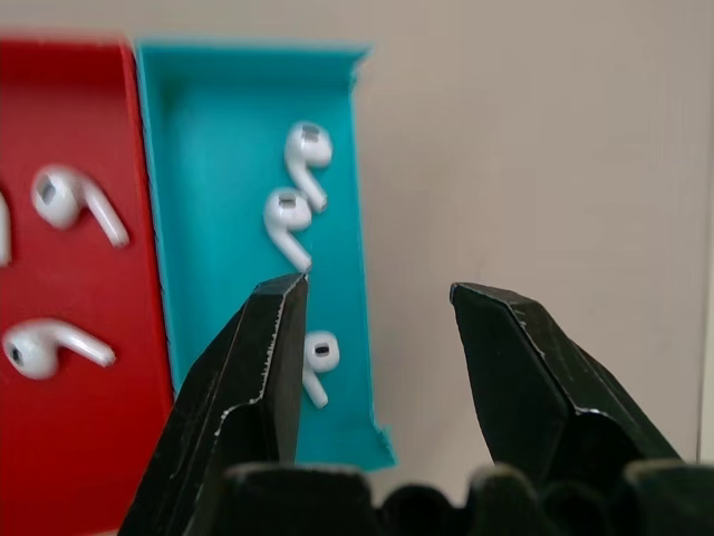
Is point (214,379) or is point (279,111) the farther one from the camera? point (279,111)
Can you tell how far point (533,461) is from the camera in cm? No need to be exact. 7cm
camera to point (550,418) distance pls
Measure in cm. No need to be exact. 6cm
